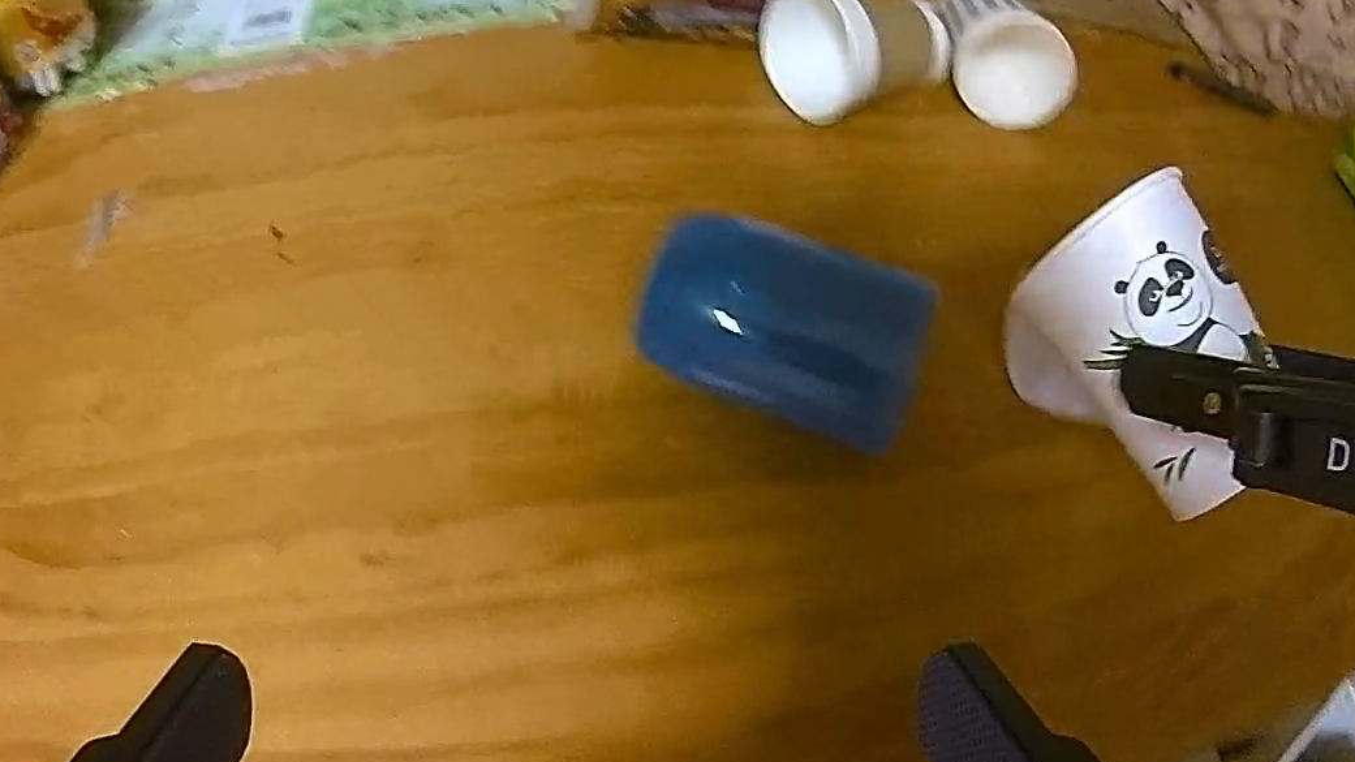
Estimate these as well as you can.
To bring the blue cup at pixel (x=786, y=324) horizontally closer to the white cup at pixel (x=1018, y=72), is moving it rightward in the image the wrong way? no
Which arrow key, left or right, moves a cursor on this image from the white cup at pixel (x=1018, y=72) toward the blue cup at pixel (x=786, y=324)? left
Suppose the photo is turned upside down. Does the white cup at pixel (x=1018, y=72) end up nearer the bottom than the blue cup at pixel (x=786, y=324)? yes
